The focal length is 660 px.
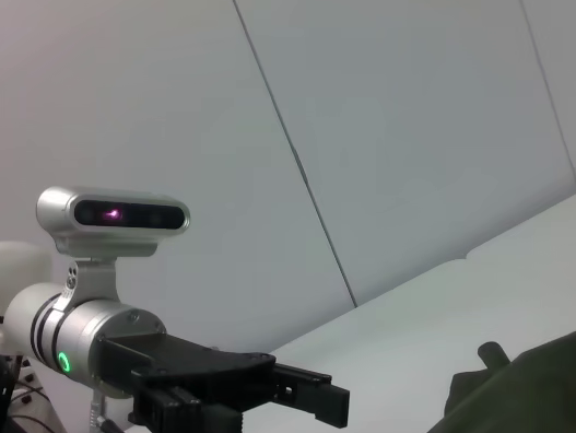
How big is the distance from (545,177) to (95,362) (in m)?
0.763

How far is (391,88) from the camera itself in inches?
35.02

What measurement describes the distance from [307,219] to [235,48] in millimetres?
238

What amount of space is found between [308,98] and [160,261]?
28.2 cm

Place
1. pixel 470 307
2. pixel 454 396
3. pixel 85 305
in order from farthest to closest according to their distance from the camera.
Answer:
1. pixel 470 307
2. pixel 454 396
3. pixel 85 305

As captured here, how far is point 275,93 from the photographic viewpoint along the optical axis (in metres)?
0.847

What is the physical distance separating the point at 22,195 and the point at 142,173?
0.136m

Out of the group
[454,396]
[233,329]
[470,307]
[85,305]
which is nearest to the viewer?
[85,305]

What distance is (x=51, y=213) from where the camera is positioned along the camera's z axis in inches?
17.23

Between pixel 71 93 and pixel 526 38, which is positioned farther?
pixel 526 38

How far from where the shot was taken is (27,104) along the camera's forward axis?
767 millimetres

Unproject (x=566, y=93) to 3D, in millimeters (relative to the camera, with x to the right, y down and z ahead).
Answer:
(408, -180, 965)

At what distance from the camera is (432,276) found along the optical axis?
889 mm

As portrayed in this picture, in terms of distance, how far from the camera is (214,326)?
868 mm

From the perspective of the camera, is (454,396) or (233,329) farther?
(233,329)

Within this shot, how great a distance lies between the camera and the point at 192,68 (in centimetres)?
81.1

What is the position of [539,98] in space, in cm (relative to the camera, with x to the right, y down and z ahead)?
(36.4, -17.0, 95.4)

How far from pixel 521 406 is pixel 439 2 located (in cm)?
58.1

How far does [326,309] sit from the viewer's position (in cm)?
90.7

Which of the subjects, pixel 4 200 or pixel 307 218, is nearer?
pixel 4 200

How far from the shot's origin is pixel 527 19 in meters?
0.928

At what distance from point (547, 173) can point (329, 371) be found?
47.7cm

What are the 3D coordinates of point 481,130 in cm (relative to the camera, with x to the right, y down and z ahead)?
(27.5, -12.2, 93.7)
